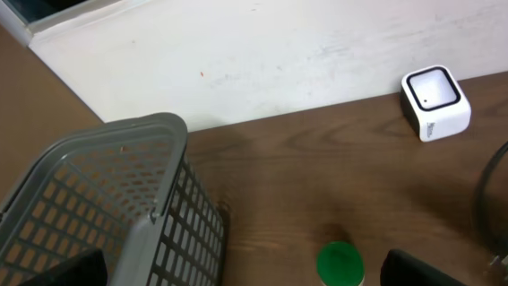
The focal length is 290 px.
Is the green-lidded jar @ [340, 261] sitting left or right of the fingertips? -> Right.
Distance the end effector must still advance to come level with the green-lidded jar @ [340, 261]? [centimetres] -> That'd be 24.0 cm.
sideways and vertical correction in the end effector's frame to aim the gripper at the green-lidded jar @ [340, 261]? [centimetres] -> You'd move 14.1 cm to the right and 23.9 cm down.
